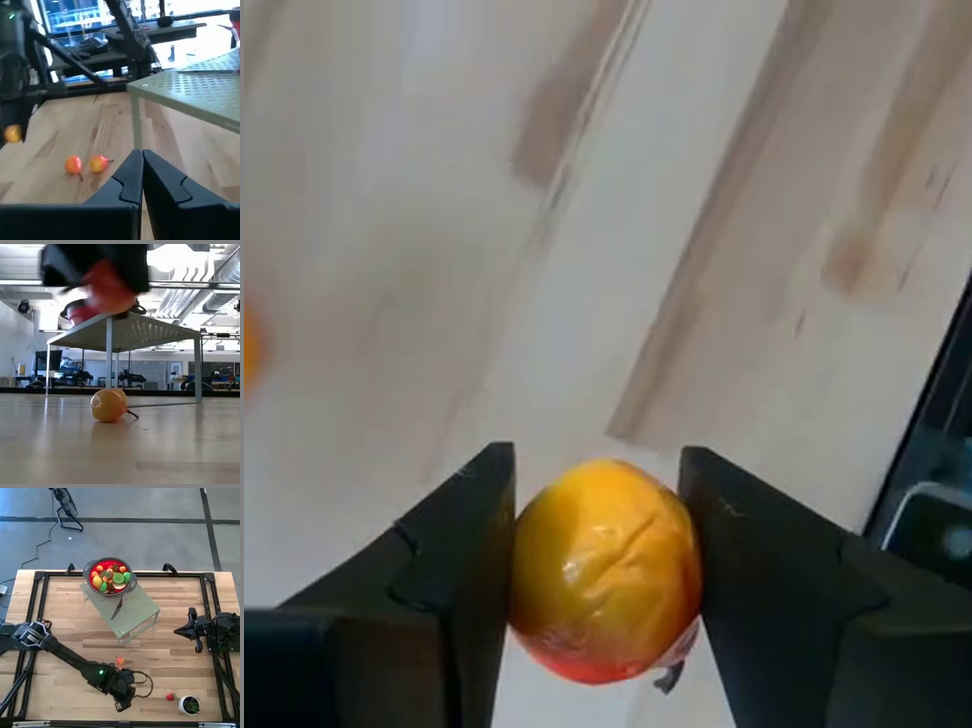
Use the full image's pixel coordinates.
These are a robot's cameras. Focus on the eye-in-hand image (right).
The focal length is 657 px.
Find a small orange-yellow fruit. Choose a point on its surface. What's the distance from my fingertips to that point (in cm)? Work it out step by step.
Where the fingertips would meet: pixel (594, 483), depth ≈ 11.0 cm
Small orange-yellow fruit: pixel (604, 572), depth ≈ 8.6 cm
Forward = object depth − fingertip depth = 8.6 − 11.0 = -2.4 cm
Right of the fingertips ≈ -0.1 cm
Down from the fingertips ≈ 0.8 cm
Straight-line distance = √(forward² + right² + down²) = √((-2.4)² + (-0.1)² + 0.8²) = 2.5 cm
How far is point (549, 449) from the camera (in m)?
0.190
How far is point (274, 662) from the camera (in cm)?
3.5
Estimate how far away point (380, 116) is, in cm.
17.3
